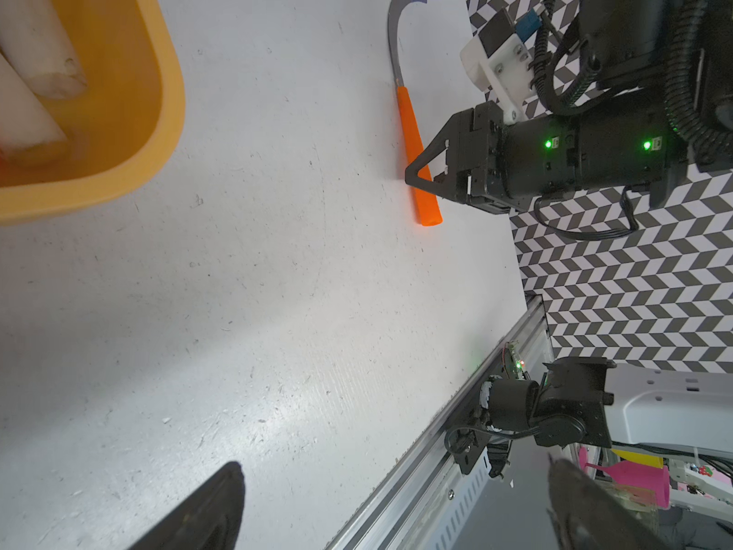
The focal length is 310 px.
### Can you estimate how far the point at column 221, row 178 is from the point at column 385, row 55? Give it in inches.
9.4 inches.

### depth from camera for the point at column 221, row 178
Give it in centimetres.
20.3 centimetres.

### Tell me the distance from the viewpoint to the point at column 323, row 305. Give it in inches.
9.9 inches.

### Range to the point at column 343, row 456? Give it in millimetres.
251 millimetres.

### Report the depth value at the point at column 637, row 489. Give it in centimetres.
59.2 centimetres.

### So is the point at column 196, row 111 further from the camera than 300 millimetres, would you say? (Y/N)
N.

